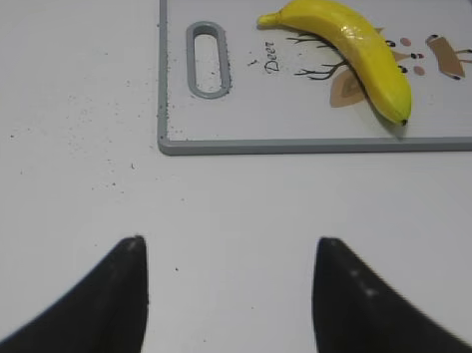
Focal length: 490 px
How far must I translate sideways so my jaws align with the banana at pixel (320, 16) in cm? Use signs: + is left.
-9.4

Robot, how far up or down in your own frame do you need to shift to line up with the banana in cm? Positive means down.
-2.1

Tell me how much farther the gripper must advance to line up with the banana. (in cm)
40.0

